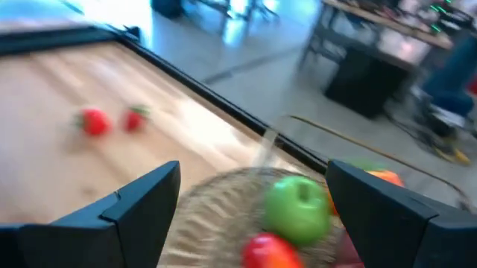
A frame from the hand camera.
If the strawberry at pixel x=136, y=114 is handed over to where the red fruit at pixel x=269, y=252 sits, which way does it travel in the image, right or left?
Answer:
right
Which direction, right or left, should a viewer glance to move from the red fruit at pixel x=269, y=252 over to the strawberry at pixel x=136, y=114 in this picture?
Answer:
left
A gripper starting at the camera moves straight at a fixed speed. Which of the red fruit at pixel x=269, y=252 or the strawberry at pixel x=136, y=114 takes more time to reach?
Answer:
the strawberry
